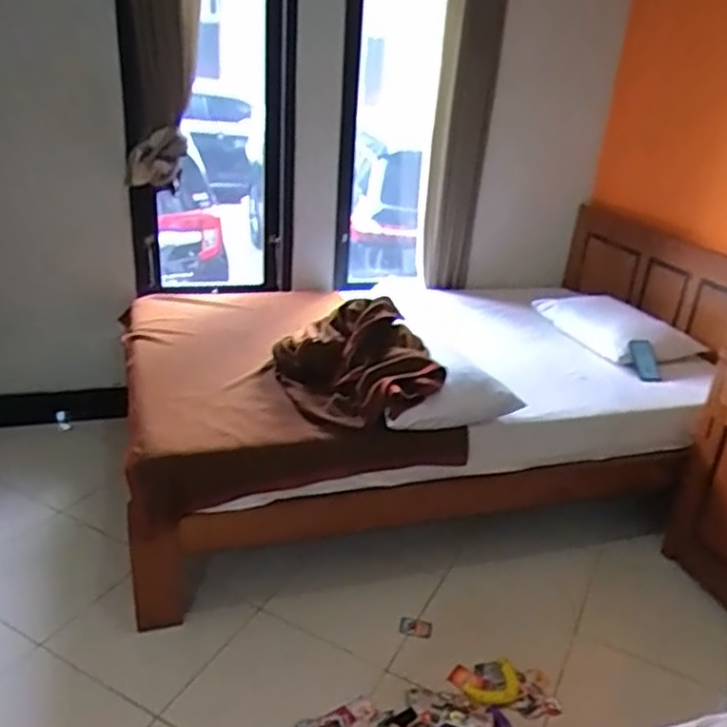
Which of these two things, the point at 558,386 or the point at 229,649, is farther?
the point at 558,386

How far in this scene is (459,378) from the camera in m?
1.867

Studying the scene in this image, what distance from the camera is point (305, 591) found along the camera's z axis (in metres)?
1.913

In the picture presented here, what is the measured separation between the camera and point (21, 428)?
252.0 cm

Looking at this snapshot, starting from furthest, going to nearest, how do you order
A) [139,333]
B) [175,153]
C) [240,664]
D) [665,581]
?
[175,153] > [139,333] > [665,581] > [240,664]

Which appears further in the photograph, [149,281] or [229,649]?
[149,281]

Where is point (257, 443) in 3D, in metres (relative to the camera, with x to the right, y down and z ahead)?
(-0.279, 0.211, 1.772)

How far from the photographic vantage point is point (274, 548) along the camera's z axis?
1913 millimetres

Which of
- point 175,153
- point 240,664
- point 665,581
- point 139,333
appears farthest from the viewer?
point 175,153

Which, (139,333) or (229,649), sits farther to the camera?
(139,333)

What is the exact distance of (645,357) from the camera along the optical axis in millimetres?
2376

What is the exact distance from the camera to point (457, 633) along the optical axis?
74.52 inches

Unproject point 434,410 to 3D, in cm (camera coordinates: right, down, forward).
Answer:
(19.1, 12.7, 181.5)

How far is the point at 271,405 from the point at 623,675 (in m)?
1.187

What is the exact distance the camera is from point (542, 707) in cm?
168.5

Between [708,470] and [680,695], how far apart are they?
0.669 m

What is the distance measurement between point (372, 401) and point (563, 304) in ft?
4.118

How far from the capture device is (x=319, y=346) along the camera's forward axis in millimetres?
2046

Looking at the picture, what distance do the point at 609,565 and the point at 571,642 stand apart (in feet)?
1.109

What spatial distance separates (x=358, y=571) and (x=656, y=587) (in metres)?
0.899

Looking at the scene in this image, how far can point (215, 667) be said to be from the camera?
1.698m

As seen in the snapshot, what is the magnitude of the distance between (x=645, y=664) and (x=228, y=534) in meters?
1.162

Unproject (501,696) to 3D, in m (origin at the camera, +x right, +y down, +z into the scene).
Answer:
(0.344, 0.828, 1.680)
